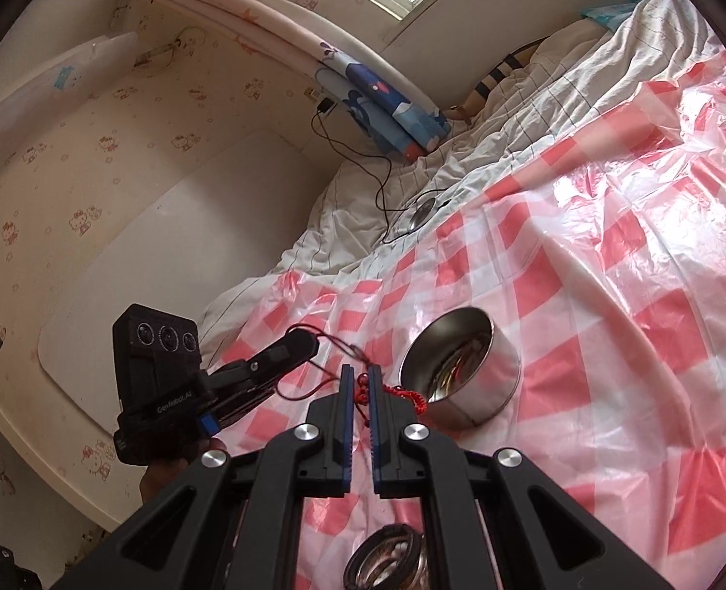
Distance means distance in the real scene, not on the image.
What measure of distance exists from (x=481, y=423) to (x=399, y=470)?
171mm

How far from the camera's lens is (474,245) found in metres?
0.388

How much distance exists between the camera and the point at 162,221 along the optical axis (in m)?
0.816

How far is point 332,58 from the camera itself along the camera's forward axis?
69.8cm

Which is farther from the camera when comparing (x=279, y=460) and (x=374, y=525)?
(x=374, y=525)

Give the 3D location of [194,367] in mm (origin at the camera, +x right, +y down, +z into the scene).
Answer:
(-146, 62, 221)

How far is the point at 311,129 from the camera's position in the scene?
3.756ft

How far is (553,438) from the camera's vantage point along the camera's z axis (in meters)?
0.146

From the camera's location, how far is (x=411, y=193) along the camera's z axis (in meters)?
0.809

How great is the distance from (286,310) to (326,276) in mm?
182

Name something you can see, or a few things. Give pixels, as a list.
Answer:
- red beaded string [403, 394]

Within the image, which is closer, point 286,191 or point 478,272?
point 478,272

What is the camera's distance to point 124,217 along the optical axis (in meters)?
0.732

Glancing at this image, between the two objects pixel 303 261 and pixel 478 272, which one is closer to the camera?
pixel 478 272

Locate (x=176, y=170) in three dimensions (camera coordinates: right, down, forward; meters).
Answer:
(-0.699, -0.474, 0.889)

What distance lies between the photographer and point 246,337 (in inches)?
20.95

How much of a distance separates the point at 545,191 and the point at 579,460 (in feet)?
1.073

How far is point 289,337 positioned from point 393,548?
0.610 ft
